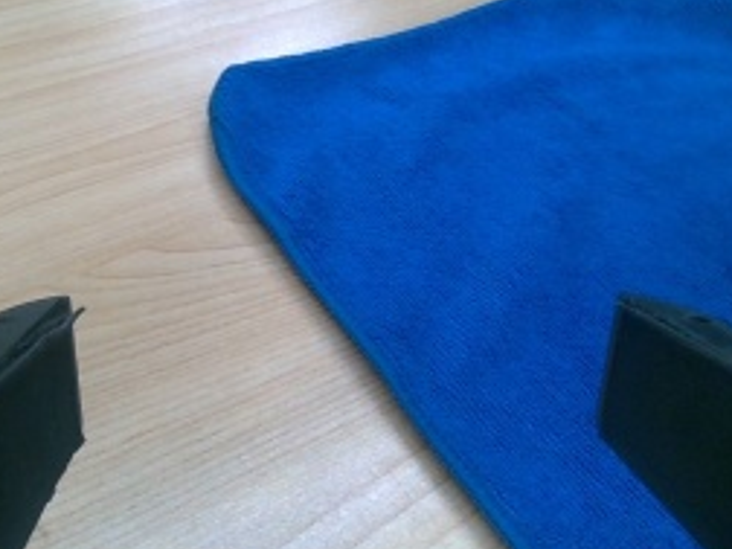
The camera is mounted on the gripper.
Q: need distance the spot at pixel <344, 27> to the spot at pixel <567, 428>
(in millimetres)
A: 217
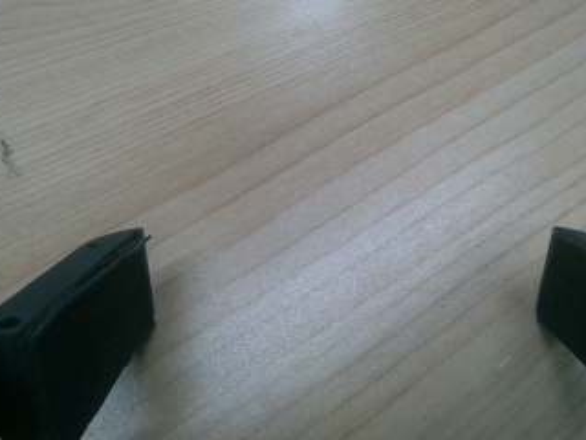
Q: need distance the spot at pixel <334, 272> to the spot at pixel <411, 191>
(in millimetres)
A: 32
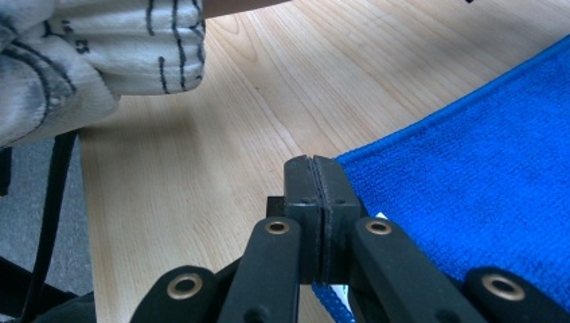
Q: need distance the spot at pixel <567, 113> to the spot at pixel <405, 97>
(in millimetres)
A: 83
